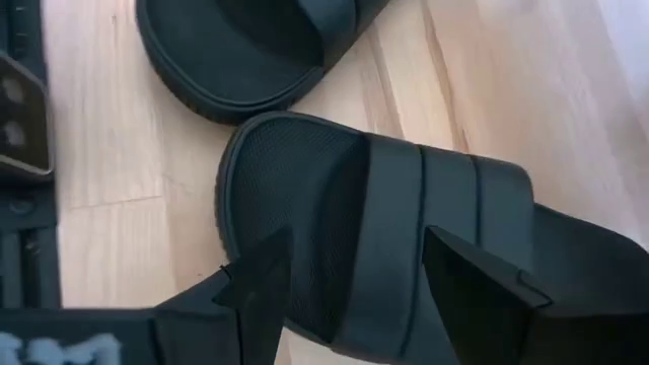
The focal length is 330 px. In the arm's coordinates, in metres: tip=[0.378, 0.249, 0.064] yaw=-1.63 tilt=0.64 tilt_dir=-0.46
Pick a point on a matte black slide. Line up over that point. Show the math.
Matte black slide: at (326, 178)
Going straight down, the gripper lands at: (334, 243)
Error right in the image: about -0.002 m
Error up in the image: about 0.029 m
Image right, in the arm's axes = (cos(yaw), sin(yaw)) = (cos(-1.63), sin(-1.63)) = (-0.059, -0.998)
Image up, in the arm's axes = (-sin(yaw), cos(yaw)) = (0.998, -0.059)
Move = error right * image right + error up * image up = -0.002 * (-0.059, -0.998) + 0.029 * (0.998, -0.059) = (0.029, 0.000) m
Goal = tip + move = (0.378, 0.249) + (0.029, 0.000) = (0.407, 0.249) m
Distance to move = sqrt(0.029^2 + 0.000^2) = 0.029 m
Lined up already (within 0.02 m)? 0.029 >= 0.02, so no
